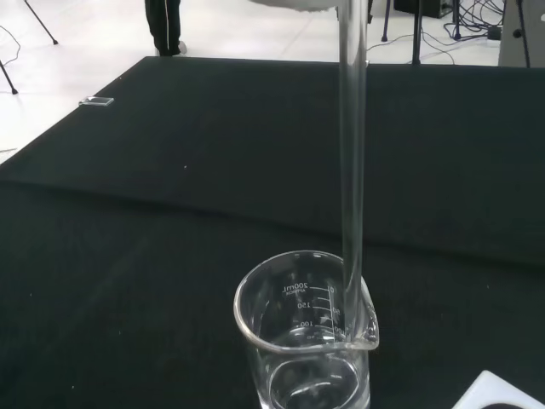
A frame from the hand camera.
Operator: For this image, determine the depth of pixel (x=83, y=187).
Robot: 0.54 m
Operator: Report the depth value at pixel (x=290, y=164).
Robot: 0.53 m
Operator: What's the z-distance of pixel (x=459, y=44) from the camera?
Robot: 2.46 m
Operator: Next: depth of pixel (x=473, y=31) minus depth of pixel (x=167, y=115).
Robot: 1.90 m
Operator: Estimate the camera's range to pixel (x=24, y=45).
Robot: 3.24 m
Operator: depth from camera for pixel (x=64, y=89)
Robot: 2.65 m
